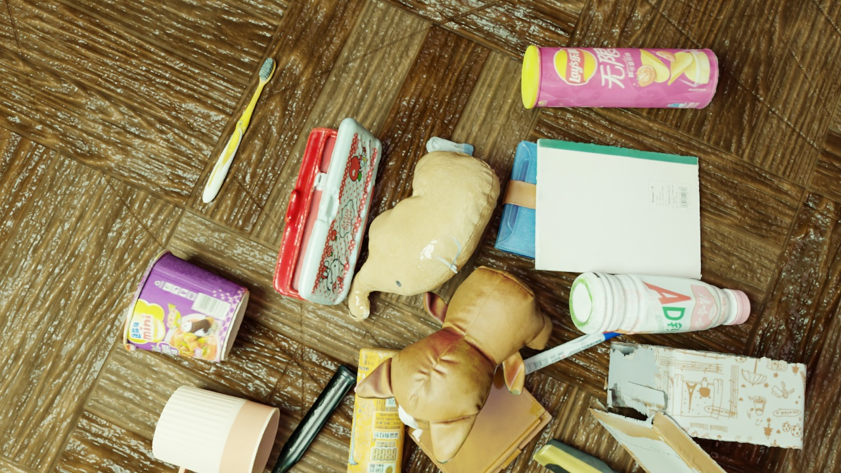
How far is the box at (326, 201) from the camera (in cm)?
66.3
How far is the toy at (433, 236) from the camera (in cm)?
65.9
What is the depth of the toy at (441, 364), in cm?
62.4
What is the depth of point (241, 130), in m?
0.704
